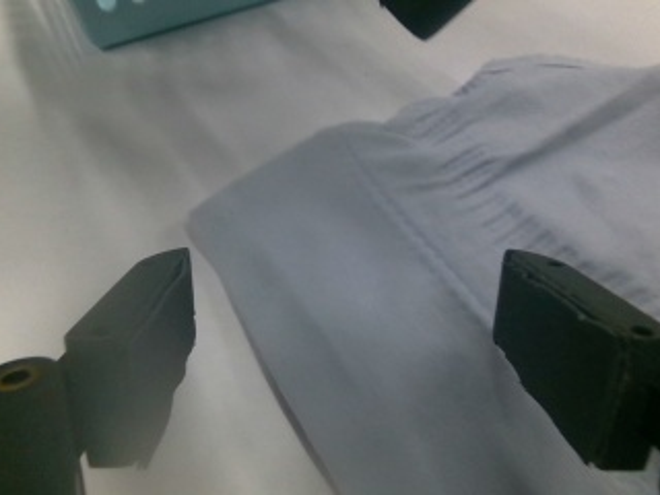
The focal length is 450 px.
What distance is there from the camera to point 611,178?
5.60 inches

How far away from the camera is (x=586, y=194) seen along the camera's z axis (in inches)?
5.30

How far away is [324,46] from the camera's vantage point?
22.0 cm

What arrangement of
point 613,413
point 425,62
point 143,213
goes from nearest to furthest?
point 613,413
point 143,213
point 425,62

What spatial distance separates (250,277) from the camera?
0.481 ft

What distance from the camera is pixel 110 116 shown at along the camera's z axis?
0.625 feet

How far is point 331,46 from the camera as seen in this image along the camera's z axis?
8.65 inches

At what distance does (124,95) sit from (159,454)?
156 millimetres

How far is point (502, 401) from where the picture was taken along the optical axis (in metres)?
0.10

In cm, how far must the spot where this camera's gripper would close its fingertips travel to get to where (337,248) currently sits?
3.2

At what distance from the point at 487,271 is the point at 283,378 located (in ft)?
0.21

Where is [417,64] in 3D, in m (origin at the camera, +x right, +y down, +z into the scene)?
(0.040, -0.085, 0.211)

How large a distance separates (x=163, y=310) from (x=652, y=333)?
76 mm

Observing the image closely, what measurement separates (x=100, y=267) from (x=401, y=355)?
0.10 m

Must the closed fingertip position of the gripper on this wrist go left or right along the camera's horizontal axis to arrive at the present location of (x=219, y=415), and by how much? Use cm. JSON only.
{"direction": "left", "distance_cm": 3.3}

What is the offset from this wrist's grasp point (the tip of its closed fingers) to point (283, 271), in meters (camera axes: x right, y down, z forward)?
(-0.018, 0.001, 0.034)

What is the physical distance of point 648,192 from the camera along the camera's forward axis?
14.0cm

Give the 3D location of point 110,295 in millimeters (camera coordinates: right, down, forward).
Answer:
(-38, 8, 76)

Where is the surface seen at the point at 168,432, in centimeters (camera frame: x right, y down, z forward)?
(-4.4, 5.1, 12.0)

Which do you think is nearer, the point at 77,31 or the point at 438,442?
the point at 438,442

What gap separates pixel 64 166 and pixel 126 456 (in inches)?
5.71

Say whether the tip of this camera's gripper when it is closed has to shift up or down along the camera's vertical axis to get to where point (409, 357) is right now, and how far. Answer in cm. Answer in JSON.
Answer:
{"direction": "down", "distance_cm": 2.5}

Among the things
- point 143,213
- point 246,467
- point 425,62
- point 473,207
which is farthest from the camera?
point 425,62

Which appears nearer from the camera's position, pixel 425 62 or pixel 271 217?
pixel 271 217

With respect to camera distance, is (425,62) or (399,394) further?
(425,62)

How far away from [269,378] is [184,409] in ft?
0.08

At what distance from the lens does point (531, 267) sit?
0.291ft
